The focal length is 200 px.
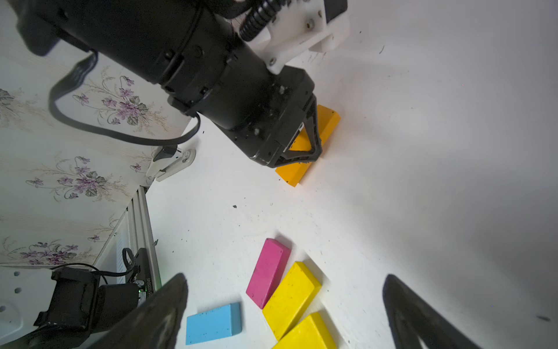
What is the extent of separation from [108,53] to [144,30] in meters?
0.02

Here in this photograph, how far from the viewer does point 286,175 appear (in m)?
0.23

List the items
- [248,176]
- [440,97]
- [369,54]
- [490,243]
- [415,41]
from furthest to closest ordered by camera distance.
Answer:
1. [248,176]
2. [369,54]
3. [415,41]
4. [440,97]
5. [490,243]

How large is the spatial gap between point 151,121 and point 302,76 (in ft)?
1.73

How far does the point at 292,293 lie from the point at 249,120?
15.2 cm

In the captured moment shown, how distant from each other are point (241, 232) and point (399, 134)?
21.4cm

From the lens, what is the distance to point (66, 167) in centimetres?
46.2

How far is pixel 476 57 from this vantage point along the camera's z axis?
16.6cm

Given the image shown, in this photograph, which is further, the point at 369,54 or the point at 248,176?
the point at 248,176

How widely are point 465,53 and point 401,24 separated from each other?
0.08m

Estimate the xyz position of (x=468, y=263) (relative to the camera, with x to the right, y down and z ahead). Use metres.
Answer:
(0.129, 0.056, 0.133)

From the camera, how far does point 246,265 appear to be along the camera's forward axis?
0.25 meters

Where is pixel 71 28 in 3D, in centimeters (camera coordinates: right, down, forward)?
(-9.6, -6.3, 9.1)

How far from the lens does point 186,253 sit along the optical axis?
329mm

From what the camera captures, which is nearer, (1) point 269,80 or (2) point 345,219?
(1) point 269,80

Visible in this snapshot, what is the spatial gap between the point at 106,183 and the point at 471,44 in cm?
73.0

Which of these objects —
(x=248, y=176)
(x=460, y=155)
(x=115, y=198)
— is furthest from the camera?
(x=115, y=198)

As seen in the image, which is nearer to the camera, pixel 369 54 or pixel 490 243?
pixel 490 243

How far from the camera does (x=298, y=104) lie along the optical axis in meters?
0.14

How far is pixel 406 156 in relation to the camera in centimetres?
17.6

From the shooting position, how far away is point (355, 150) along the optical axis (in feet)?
0.68

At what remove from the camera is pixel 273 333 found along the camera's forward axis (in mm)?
200

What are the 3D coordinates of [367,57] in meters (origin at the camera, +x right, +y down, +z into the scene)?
(0.106, -0.131, 0.234)
